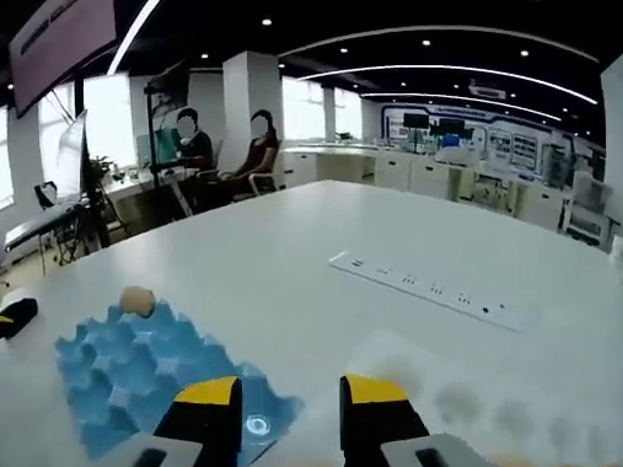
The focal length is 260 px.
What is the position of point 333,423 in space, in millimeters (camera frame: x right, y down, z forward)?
(16, 116, 129)

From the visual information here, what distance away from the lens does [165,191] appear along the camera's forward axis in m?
1.960

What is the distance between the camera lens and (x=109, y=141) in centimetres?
316.3

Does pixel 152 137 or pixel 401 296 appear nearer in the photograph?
pixel 401 296

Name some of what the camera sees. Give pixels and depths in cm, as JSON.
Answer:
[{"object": "white tray", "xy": [471, 413], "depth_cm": 12.1}]

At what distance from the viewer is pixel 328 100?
6.121 metres

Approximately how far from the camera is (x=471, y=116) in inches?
217.82

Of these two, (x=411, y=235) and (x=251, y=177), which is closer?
(x=411, y=235)

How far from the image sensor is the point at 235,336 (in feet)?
0.807

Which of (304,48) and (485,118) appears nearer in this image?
(304,48)

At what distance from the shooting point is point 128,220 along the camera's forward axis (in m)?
2.325

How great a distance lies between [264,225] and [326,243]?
17.1cm

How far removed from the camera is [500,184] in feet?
15.462

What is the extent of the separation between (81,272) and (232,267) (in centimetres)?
34.1

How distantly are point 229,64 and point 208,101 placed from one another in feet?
3.157

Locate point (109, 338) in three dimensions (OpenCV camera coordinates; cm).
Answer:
(-19.9, 10.0, 18.3)

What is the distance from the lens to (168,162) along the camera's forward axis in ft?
5.108

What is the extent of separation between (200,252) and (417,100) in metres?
7.594
